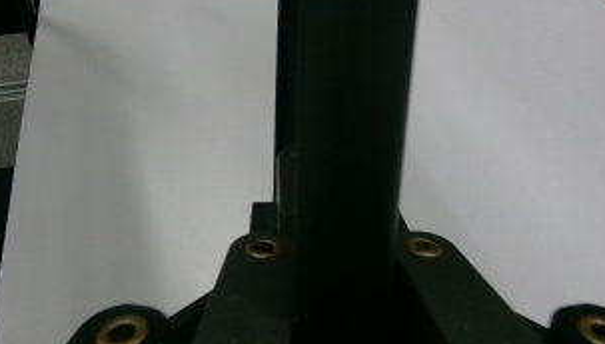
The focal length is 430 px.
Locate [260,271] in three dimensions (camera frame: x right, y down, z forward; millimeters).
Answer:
(-7, 17, 74)

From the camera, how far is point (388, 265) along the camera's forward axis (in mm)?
62

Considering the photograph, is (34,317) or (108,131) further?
(108,131)

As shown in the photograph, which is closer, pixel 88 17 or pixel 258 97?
pixel 258 97

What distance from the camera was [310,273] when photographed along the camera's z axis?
6.1cm

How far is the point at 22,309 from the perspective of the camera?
178mm

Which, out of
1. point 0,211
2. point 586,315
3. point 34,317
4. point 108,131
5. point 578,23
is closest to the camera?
point 586,315

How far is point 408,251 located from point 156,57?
0.890 ft

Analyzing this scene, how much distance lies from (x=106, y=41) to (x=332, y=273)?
31.1 cm

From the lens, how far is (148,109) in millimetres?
264

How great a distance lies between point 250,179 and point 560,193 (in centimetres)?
16.9

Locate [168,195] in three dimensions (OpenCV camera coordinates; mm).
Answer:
(-70, 12, 223)

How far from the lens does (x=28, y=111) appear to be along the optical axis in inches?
10.10

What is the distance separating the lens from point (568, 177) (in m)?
0.25

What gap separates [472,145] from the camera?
0.26m

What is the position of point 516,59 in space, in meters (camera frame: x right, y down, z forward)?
(0.161, -0.085, 0.329)

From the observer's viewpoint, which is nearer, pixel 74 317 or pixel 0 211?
pixel 74 317

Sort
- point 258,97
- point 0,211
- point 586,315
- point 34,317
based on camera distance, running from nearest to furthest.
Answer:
point 586,315
point 34,317
point 258,97
point 0,211

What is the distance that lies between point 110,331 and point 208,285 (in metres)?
0.13

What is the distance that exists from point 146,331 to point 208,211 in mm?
159

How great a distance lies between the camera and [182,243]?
0.20m

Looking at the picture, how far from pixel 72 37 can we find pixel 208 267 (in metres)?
0.22

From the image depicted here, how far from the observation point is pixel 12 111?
112.8cm
